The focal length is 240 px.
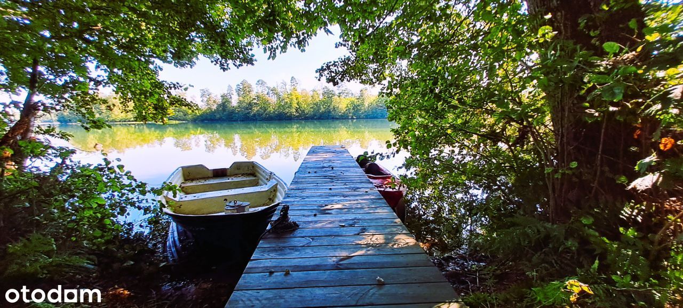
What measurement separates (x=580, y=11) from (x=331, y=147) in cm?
840

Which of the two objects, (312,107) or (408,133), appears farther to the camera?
(312,107)

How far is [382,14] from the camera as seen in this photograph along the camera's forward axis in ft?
10.8

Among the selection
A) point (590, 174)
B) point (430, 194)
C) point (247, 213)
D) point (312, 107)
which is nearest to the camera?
point (590, 174)

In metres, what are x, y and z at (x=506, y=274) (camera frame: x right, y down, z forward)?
(1.78, 1.29, 2.62)

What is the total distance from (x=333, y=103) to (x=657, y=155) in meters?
49.2

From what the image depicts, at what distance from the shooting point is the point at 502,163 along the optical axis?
9.07 ft

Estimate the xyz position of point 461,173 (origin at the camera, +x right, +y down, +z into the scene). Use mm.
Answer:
(1460, 241, 2967)

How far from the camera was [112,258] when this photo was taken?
3.81 metres

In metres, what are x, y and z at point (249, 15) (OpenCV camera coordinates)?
(-1.01, -1.53, 2.70)

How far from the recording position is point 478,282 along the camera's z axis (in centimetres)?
273

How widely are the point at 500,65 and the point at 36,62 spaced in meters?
4.45

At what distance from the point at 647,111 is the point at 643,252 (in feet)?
4.04

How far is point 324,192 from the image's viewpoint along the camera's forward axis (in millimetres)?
3904

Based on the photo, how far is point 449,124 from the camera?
2.71 metres

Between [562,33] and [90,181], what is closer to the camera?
[562,33]

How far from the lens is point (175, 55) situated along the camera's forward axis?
4.16 m

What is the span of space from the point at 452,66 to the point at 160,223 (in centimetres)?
654

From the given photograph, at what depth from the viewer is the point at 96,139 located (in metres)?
21.1

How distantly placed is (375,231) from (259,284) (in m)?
1.22

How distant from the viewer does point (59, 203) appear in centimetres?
286

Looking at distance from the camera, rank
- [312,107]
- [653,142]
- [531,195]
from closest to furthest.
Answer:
[653,142], [531,195], [312,107]

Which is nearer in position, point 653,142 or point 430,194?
point 653,142
